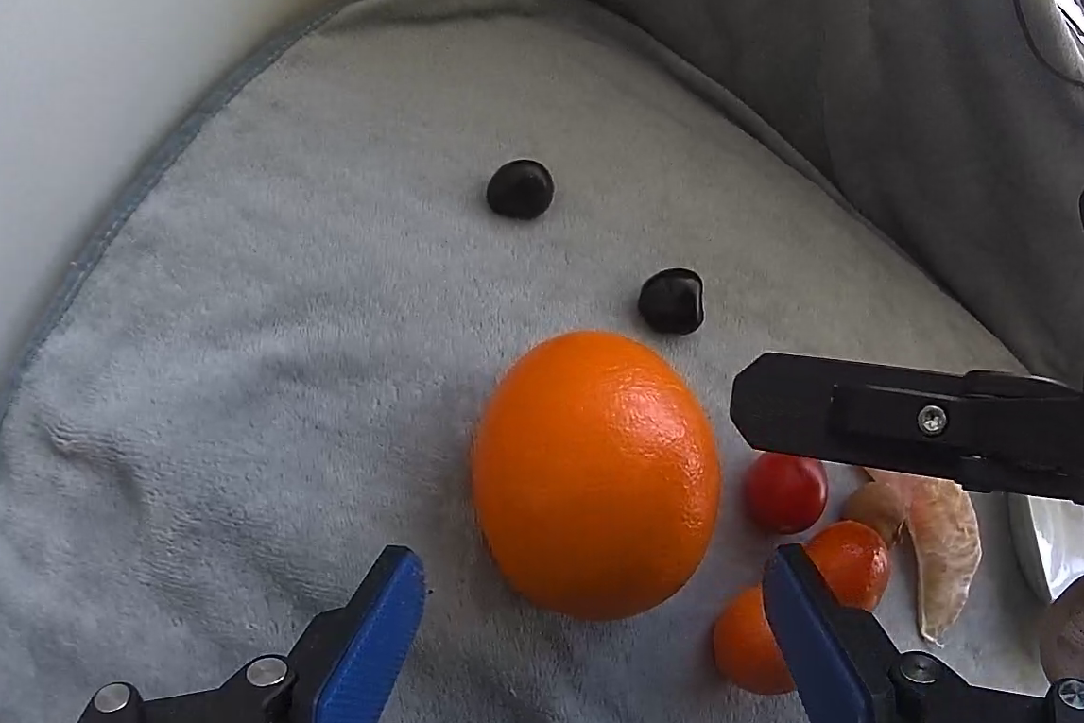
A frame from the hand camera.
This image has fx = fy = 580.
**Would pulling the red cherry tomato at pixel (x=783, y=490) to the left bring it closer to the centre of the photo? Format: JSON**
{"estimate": "yes"}

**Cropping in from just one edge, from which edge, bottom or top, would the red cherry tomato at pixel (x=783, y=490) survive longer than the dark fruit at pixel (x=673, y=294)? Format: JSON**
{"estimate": "top"}

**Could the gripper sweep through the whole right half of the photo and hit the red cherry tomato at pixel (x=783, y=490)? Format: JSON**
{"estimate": "yes"}

